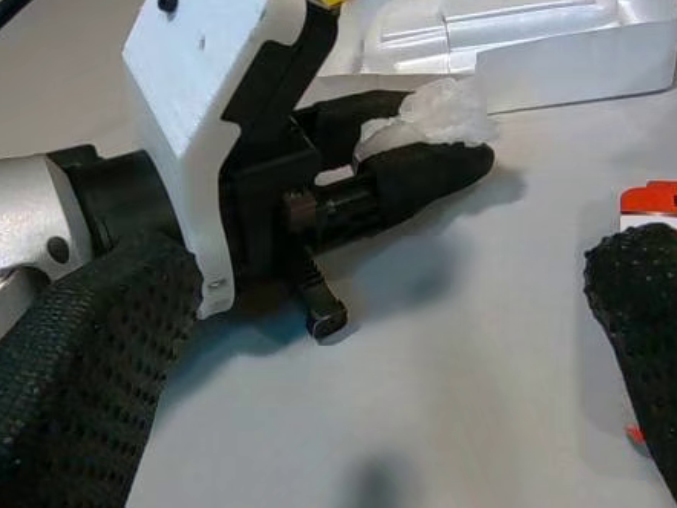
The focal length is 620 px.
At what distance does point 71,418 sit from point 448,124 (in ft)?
0.532

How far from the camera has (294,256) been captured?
0.197 metres

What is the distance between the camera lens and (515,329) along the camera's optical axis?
17.6 centimetres

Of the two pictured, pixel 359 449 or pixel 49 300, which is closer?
pixel 49 300

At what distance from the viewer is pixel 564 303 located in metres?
0.178

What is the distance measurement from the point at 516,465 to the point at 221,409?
0.085 meters

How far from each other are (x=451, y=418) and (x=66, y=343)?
0.116 metres

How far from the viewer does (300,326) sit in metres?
0.200

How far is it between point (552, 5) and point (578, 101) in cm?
4.3

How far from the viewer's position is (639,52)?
0.230 meters

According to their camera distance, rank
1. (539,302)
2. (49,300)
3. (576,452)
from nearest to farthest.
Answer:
(49,300) < (576,452) < (539,302)

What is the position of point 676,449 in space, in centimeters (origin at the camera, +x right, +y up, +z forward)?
(4.2, -2.4, 7.8)

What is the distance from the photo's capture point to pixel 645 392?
84mm

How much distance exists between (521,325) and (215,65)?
0.109m

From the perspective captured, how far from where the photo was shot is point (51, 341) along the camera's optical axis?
68 millimetres

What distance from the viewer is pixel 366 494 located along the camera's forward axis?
0.506ft

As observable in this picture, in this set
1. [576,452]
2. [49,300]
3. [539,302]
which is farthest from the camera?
[539,302]

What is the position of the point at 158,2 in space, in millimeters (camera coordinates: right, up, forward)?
(-45, 63, 150)

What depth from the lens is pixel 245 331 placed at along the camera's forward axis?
205 millimetres

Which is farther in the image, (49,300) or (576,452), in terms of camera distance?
(576,452)

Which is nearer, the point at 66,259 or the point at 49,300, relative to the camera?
the point at 49,300

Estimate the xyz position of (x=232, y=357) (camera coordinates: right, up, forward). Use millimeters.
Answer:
(-34, -32, 199)
